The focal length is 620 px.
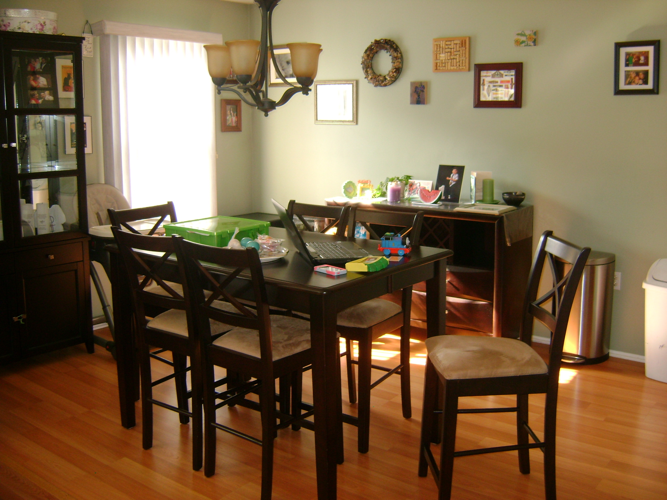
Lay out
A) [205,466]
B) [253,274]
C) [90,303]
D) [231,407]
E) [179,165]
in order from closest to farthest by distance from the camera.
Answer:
[253,274]
[205,466]
[231,407]
[90,303]
[179,165]

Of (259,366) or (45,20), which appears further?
(45,20)

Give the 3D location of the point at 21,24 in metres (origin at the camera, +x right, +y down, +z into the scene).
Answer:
(-1.65, -1.19, 3.26)

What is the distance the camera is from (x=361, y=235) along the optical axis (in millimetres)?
4191

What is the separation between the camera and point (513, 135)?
3865 millimetres

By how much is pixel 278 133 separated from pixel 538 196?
2.18m

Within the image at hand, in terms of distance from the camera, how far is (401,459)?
2578mm

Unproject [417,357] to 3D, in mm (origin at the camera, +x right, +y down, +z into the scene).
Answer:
(507, 646, 3717)

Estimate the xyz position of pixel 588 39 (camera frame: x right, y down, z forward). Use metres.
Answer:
(1.46, -1.20, 3.53)

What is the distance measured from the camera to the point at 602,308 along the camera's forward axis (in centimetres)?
353

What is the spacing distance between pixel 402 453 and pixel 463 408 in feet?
1.49

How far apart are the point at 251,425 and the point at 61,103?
6.93 feet

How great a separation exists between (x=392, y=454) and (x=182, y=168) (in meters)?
2.86

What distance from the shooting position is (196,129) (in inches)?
184

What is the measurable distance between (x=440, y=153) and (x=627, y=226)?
1254mm

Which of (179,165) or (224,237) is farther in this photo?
(179,165)

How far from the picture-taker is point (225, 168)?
5.02 metres

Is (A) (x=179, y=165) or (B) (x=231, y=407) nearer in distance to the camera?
(B) (x=231, y=407)

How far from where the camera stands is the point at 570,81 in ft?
11.9

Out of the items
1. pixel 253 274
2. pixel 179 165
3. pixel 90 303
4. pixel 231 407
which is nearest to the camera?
pixel 253 274

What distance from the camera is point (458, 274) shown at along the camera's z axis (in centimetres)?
380

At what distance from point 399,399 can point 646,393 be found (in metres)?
1.29

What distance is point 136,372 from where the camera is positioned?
9.62ft
